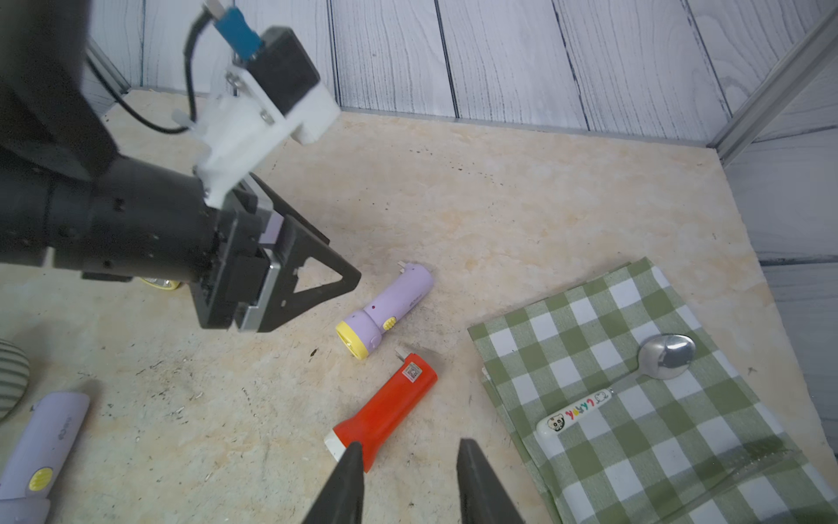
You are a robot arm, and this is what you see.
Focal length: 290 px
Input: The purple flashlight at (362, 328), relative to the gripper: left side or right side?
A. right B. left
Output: B
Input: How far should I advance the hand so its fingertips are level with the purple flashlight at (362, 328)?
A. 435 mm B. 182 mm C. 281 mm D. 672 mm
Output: B
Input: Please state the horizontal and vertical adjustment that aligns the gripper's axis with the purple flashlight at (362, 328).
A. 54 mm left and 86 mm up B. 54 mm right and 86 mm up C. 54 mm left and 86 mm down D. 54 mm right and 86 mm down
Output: C
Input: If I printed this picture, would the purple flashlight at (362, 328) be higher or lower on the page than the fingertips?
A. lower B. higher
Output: B
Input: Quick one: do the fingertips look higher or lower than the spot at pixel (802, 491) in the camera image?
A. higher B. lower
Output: A
